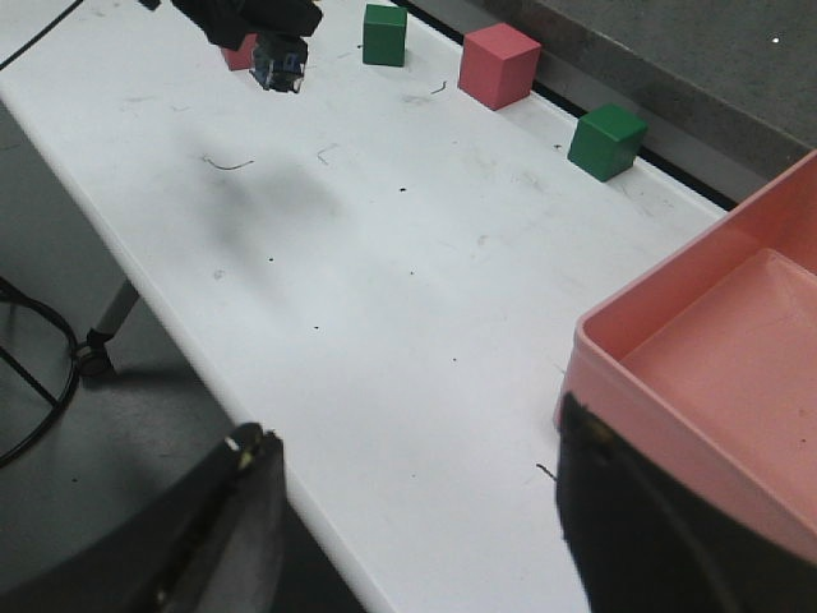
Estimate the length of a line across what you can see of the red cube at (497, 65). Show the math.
True size: about 8.2 cm
Edge pixels: (462, 57), (534, 75)
Size in the image = sqrt((534 - 462)^2 + (75 - 57)^2) = 74 px
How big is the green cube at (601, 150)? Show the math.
True size: about 6.7 cm
Edge pixels: (590, 173), (622, 109)
Size in the image = sqrt((622 - 590)^2 + (173 - 109)^2) = 72 px
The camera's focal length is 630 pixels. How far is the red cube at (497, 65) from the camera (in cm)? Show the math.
Depth = focal length * true size / size in the image = 630 * 8.2 / 74 = 69.8 cm
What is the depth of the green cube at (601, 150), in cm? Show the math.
Depth = focal length * true size / size in the image = 630 * 6.7 / 72 = 58.6 cm
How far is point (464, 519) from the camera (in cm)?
39.5
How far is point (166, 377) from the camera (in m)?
1.303
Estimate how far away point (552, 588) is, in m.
0.373
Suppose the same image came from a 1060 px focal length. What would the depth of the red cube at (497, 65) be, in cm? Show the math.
Depth = focal length * true size / size in the image = 1060 * 8.2 / 74 = 117.5 cm
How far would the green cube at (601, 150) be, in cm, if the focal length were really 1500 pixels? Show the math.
Depth = focal length * true size / size in the image = 1500 * 6.7 / 72 = 139.6 cm
